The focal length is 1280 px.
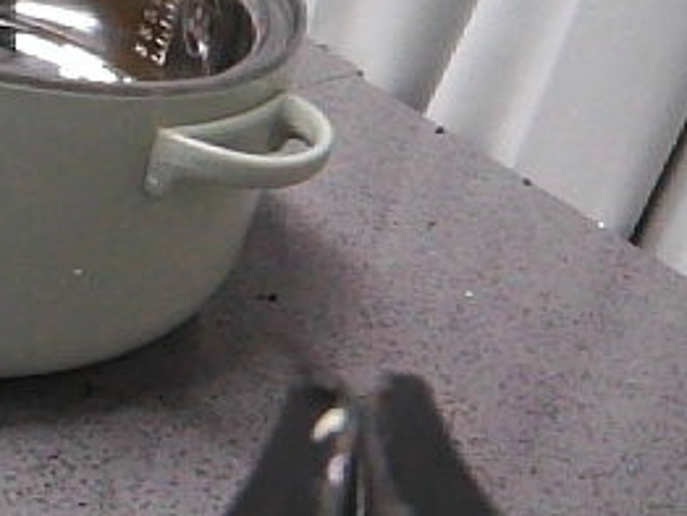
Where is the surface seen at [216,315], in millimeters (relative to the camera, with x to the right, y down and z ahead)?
(-54, 24, 556)

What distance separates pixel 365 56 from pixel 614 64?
0.583ft

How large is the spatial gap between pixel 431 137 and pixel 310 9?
0.432ft

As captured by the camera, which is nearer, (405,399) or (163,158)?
(405,399)

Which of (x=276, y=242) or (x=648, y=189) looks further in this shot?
(x=648, y=189)

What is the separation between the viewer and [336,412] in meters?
0.117

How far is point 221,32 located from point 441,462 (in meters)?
0.450

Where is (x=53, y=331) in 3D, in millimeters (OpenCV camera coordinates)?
(-99, 25, 445)

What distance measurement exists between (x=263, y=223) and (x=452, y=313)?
102 mm

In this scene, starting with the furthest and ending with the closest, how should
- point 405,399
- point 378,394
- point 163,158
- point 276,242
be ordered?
1. point 276,242
2. point 378,394
3. point 163,158
4. point 405,399

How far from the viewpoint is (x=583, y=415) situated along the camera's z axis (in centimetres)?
58.7

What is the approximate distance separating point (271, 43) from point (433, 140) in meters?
0.311

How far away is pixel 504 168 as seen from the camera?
2.535ft

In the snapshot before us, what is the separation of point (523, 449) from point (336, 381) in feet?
0.274

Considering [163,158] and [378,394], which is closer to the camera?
[163,158]

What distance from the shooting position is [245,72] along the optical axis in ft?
1.443

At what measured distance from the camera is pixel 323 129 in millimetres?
453

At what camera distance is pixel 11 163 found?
15.67 inches

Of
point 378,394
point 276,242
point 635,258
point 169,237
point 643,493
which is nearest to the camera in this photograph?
point 169,237

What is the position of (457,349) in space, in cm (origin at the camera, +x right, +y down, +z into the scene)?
(5.3, 4.2, 59.9)

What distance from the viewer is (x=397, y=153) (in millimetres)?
741

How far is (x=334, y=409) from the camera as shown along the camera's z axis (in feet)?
0.413

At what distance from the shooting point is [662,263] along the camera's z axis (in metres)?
0.757
